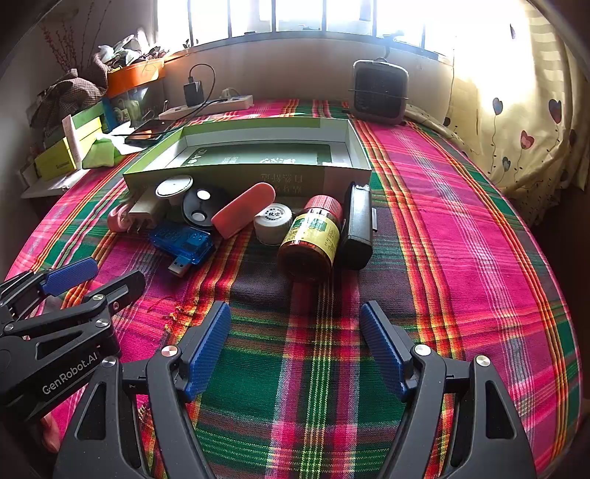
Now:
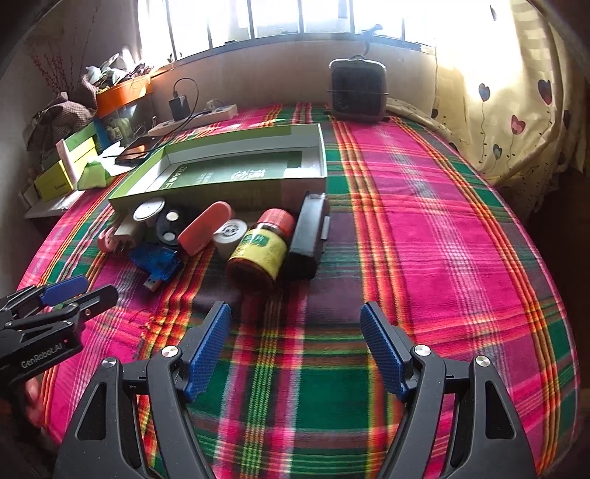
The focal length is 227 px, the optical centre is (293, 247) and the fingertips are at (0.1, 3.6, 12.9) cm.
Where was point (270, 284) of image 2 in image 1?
[329, 271]
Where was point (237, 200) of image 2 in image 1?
[275, 184]
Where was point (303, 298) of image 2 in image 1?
[355, 288]
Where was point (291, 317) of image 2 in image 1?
[345, 307]
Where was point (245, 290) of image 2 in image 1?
[297, 278]
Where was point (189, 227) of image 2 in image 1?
[227, 207]
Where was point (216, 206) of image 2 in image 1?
[260, 187]
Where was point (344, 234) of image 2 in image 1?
[384, 228]
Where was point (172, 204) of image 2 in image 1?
[200, 183]
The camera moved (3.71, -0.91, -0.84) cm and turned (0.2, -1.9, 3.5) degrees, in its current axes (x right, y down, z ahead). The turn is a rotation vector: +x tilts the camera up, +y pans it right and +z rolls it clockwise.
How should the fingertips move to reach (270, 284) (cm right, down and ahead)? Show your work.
In image 1: (329, 271)
Lens distortion: small
Corrected for the turn = (329, 271) rotated by (-0.2, 1.9, -3.5) degrees = (338, 269)
Shift in x = 338 - 270 = 68 px
Pixels from centre = 338 - 293 = 45 px
Depth = (focal length × move right - pixels from centre × move ahead) / shift = (227 × 3.71 - 45 × (-0.84)) / 68 = (842.17 - (-37.8)) / 68 = 879.97 / 68 = 12.9 cm
Right of the camera = (x - centre x) × depth / focal length = (270 - 293) × 12.9 / 227 = -1.3 cm
Down from the camera = (y - centre y) × depth / focal length = (284 - 247) × 12.9 / 227 = 2.1 cm
Offset = (right, down, depth) - fingertips = (-1.3, 2.1, 12.9) - (0.1, 3.6, 12.9) = (-1.4, -1.5, 0.0) cm
If I closed now, would that point be between the fingertips? maybe
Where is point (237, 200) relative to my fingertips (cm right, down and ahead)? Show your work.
In image 1: (275, 184)
Lens distortion: small
Corrected for the turn = (275, 184) rotated by (-0.2, 1.9, -3.5) degrees = (279, 186)
Shift in x = 279 - 237 = 42 px
Pixels from centre = 279 - 293 = -14 px
Depth = (focal length × move right - pixels from centre × move ahead) / shift = (227 × 3.71 - (-14) × (-0.84)) / 42 = (842.17 - 11.76) / 42 = 830.41 / 42 = 19.8 cm
Right of the camera ≈ -5.1 cm
Down from the camera ≈ -4.3 cm
Offset = (right, down, depth) - fingertips = (-5.1, -4.3, 19.8) - (0.1, 3.6, 12.9) = (-5.2, -7.9, 6.9) cm
If I closed now, would that point be between the fingertips? no
